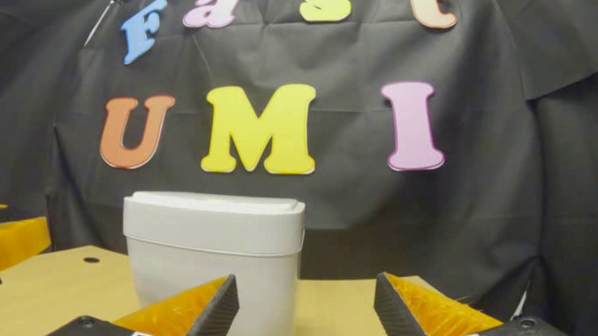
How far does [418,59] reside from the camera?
783mm

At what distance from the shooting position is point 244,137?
0.845 metres

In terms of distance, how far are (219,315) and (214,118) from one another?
828 millimetres

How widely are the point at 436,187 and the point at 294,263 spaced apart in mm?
610

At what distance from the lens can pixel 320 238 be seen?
2.544 ft

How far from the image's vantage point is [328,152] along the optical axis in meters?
0.810

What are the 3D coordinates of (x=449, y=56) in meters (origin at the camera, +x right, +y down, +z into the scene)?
(0.475, -0.399, 0.738)

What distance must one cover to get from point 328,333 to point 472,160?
0.657m

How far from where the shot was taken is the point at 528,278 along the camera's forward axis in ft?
2.089

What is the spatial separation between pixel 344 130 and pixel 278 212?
590 mm

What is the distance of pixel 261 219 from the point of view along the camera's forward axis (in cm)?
26.2

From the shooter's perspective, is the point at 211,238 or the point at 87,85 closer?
the point at 211,238

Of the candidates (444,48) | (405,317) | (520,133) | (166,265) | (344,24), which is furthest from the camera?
(344,24)

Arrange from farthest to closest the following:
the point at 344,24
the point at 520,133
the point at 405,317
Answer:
the point at 344,24, the point at 520,133, the point at 405,317

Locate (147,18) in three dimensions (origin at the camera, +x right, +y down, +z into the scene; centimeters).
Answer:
(-72.1, -77.8, 99.3)

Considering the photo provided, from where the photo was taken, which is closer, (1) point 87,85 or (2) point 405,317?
(2) point 405,317

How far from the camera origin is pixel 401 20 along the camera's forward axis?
805 millimetres

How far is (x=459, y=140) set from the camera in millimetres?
732

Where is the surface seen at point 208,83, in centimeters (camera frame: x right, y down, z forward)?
(-31.4, -32.5, 88.7)

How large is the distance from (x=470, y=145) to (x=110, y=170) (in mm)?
1224

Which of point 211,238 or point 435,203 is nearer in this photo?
point 211,238

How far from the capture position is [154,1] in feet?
3.311

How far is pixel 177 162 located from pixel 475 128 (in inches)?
37.30
